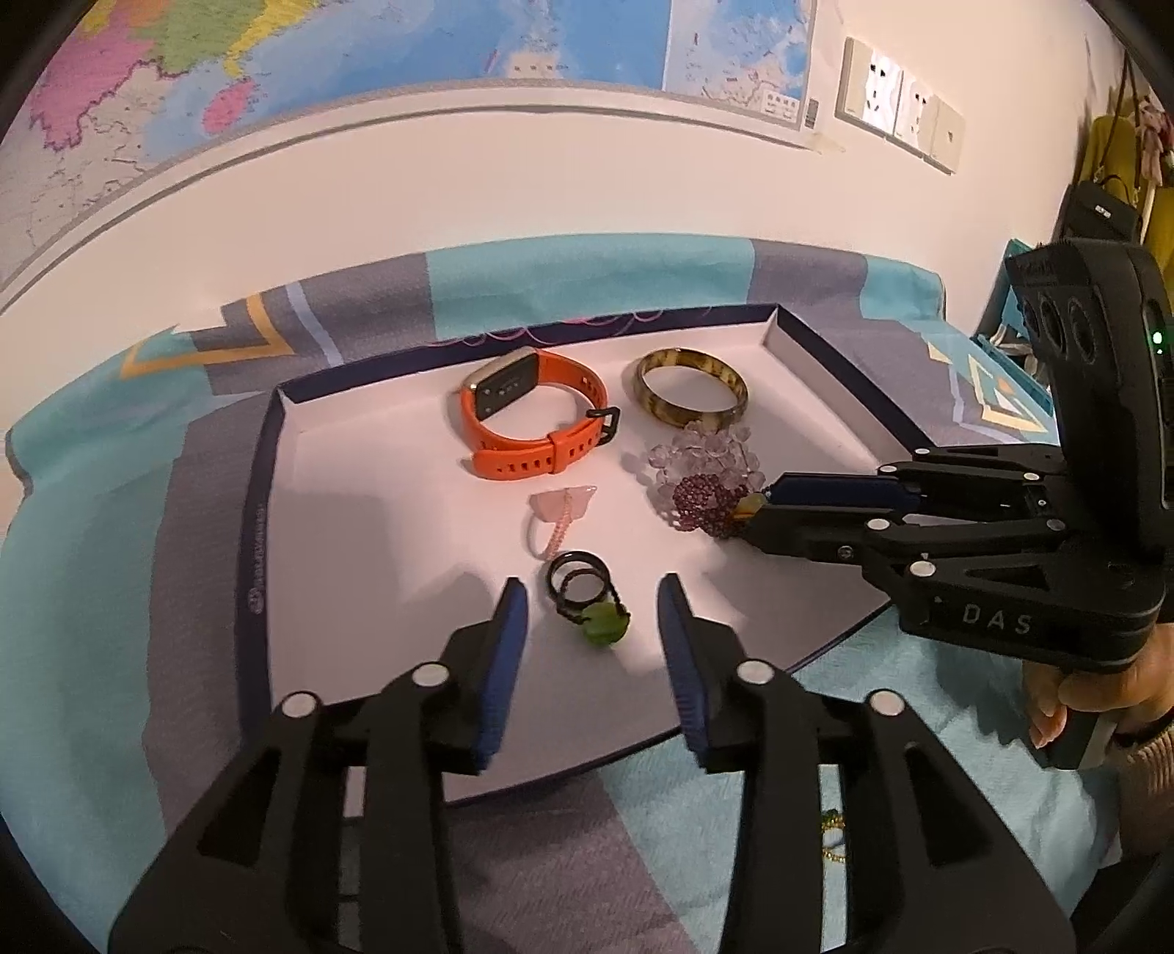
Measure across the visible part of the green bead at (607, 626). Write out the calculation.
Physical size ≈ 1.5 cm
Opposite edges: (585, 608), (621, 638)
Apparent size = √((621 - 585)² + (638 - 608)²) = 47 px
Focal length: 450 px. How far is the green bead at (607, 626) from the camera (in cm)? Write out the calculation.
Depth = focal length × physical size / apparent size = 450 × 1.5 / 47 = 14.4 cm
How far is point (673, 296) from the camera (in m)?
0.321
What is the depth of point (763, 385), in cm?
24.9
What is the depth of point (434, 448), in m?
0.192
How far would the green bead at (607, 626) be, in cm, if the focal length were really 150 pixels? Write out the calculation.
Depth = focal length × physical size / apparent size = 150 × 1.5 / 47 = 4.8 cm
